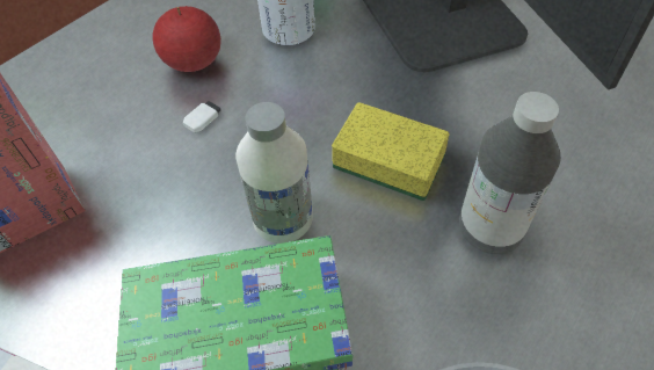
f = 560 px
Operator: how far is the box located at column 230, row 329 from the sponge located at column 390, row 150 in real life
(in cm)
Robot: 22.8cm
Operator: How far is the spot at column 479, row 261 from where the picture was taken, in cm?
Robot: 51.5cm
Operator: Give me the depth of the spot at column 525, row 190. (in cm)
Robot: 43.2cm
Operator: Give the depth of the box located at column 230, row 329 relative to the camera. (in cm)
Robot: 42.1cm
Operator: camera to the sponge located at column 390, row 150 distance pls
(in cm)
Robot: 54.5cm
